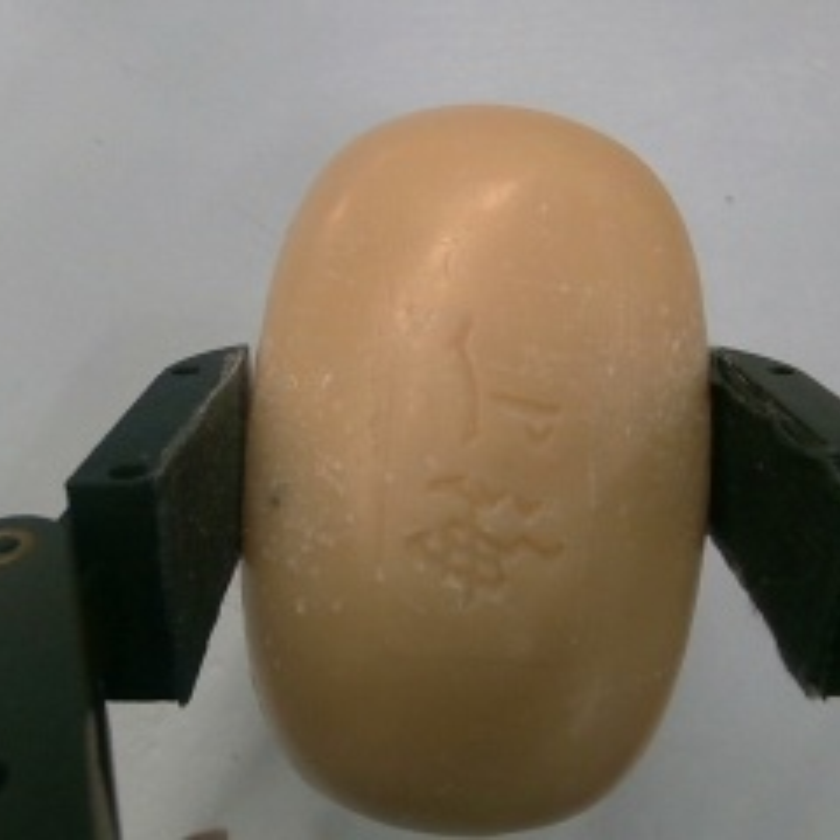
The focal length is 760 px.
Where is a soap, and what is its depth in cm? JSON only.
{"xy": [481, 428], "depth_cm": 8.5}
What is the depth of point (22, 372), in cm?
16.2
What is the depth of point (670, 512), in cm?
9.2
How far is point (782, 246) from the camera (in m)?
0.176
